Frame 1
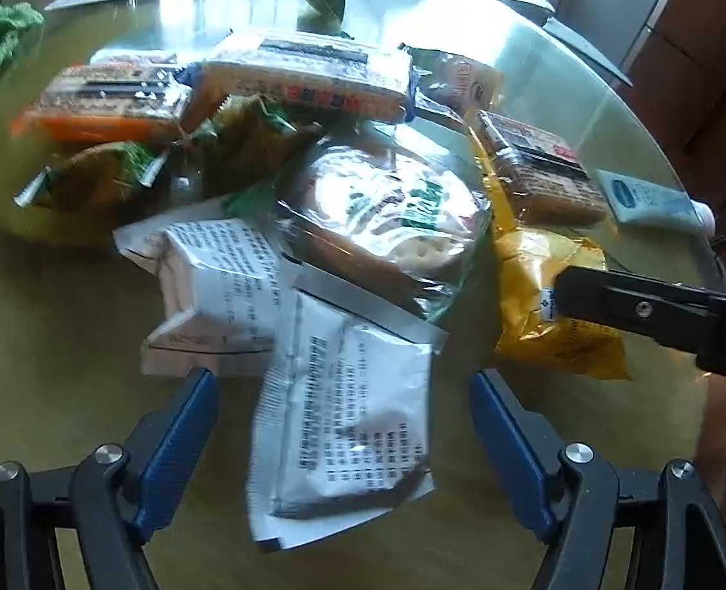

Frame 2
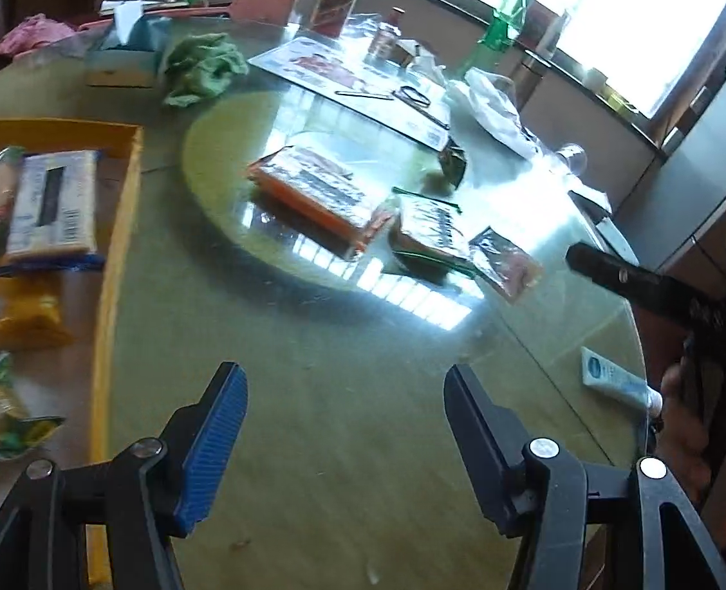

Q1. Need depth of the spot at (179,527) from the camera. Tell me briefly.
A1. Depth: 6.3 centimeters.

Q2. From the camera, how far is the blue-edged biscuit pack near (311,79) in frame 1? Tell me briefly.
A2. It's roughly 16.8 centimeters from the lens.

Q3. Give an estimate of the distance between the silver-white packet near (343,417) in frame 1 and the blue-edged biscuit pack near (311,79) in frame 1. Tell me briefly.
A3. Best guess: 15.0 centimeters.

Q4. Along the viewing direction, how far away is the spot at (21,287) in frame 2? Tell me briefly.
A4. 16.2 centimeters, roughly.

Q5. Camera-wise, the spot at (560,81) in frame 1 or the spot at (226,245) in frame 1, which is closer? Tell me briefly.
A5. It looks like the spot at (226,245) in frame 1 is nearer.

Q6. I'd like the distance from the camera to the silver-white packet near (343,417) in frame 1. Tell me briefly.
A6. It's about 11.0 centimeters away.

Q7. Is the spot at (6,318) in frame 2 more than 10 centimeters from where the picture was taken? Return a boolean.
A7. true

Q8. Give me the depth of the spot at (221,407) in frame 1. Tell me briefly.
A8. Depth: 15.4 centimeters.

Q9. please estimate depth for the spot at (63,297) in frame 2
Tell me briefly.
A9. Its depth is about 18.0 centimeters.

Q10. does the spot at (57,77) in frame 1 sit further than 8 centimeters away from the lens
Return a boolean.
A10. true

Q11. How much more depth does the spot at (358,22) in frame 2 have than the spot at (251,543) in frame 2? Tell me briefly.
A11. That's about 57.2 centimeters.

